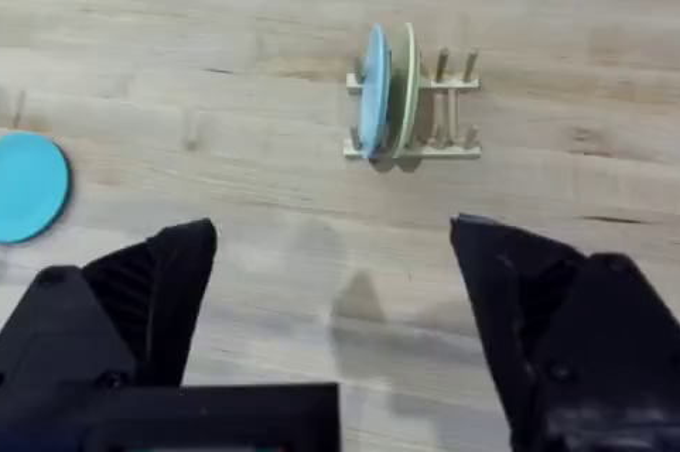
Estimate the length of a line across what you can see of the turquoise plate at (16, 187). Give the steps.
Real size ~ 11.9 cm
Edges: (16, 132), (16, 243)
Size in pixels = 243 - 132 = 111 px
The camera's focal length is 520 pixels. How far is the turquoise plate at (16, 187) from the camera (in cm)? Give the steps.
Distance from the camera = focal length * real size / size in pixels = 520 * 11.9 / 111 = 55.7 cm
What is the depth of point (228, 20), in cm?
55.2
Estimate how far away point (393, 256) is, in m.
0.477
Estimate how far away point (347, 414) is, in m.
0.450
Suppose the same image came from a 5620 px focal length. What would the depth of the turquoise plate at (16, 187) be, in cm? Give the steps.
Distance from the camera = focal length * real size / size in pixels = 5620 * 11.9 / 111 = 602.5 cm
